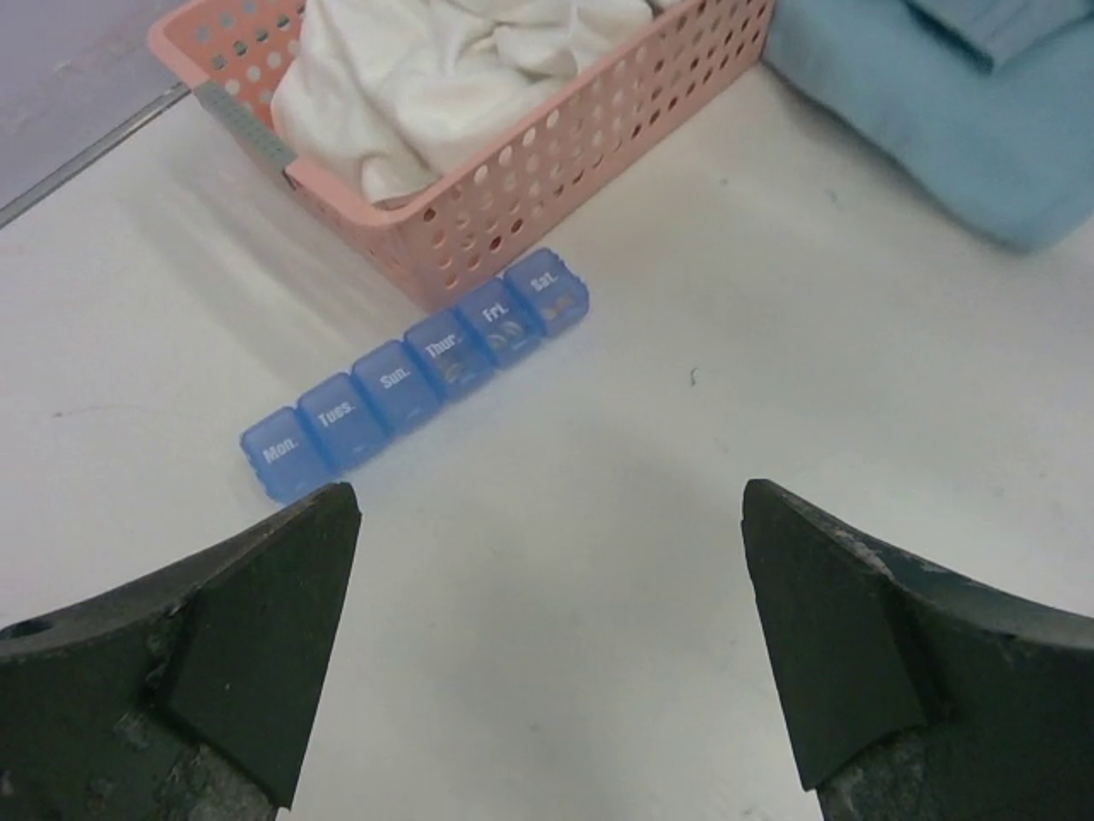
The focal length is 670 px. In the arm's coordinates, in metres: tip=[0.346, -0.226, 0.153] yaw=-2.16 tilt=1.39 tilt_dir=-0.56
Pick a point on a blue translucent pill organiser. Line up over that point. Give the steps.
Blue translucent pill organiser: at (450, 354)
Where the gripper would land: (591, 621)
Gap right in the image: about -0.059 m
Gap up in the image: about 0.116 m
Image right, in the arm's axes = (cos(yaw), sin(yaw)) = (cos(-2.16), sin(-2.16)) = (-0.556, -0.831)
Image up, in the arm's axes = (-sin(yaw), cos(yaw)) = (0.831, -0.556)
Move = gap right * image right + gap up * image up = -0.059 * (-0.556, -0.831) + 0.116 * (0.831, -0.556) = (0.129, -0.015) m
Target = tip + move = (0.346, -0.226) + (0.129, -0.015) = (0.475, -0.241) m
Distance to move = sqrt(0.129^2 + (-0.015)^2) = 0.130 m
Lined up before moving (within 0.02 m)? 0.130 >= 0.02, so no
